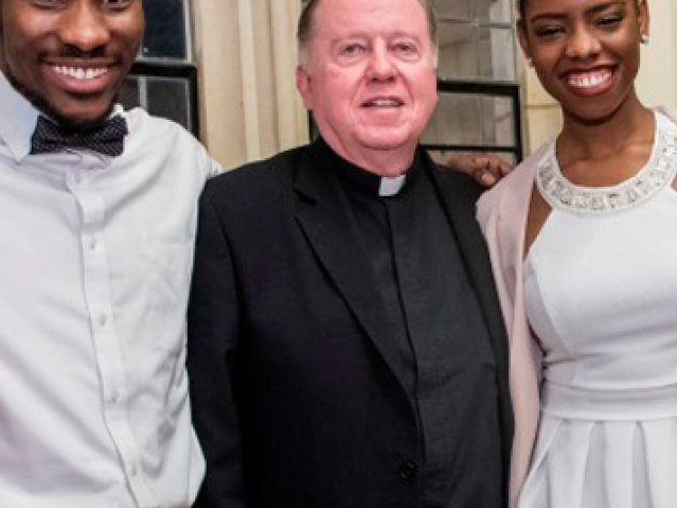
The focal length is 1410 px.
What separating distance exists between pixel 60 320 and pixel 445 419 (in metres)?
0.58

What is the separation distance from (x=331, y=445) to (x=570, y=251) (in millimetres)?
515

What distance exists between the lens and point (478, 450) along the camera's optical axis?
6.98 feet

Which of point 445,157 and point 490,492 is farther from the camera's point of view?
point 445,157

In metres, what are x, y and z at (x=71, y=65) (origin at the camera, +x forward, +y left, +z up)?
(2.00, 0.37, 0.26)

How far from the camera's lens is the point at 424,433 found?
6.82 ft

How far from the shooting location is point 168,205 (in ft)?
6.88

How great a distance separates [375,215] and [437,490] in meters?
0.45

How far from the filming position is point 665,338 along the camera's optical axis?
2178mm

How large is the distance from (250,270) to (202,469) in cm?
30

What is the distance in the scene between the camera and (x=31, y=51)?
199 cm

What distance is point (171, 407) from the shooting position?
2018mm

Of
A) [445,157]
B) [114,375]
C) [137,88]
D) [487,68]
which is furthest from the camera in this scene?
[487,68]

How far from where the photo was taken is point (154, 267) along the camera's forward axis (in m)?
2.02

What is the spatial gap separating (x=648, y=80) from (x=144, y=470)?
3.13m

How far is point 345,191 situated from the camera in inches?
87.9

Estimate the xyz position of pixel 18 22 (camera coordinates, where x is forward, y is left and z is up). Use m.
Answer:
(2.01, 0.44, 0.32)

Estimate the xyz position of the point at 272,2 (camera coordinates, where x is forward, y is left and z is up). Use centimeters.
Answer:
(400, 18, 69)

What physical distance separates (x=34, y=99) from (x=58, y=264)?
240 millimetres

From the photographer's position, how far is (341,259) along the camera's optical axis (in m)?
2.13

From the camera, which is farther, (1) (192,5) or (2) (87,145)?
(1) (192,5)

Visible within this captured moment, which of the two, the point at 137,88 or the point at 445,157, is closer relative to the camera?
the point at 445,157

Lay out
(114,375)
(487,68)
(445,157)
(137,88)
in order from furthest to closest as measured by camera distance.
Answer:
(487,68)
(137,88)
(445,157)
(114,375)
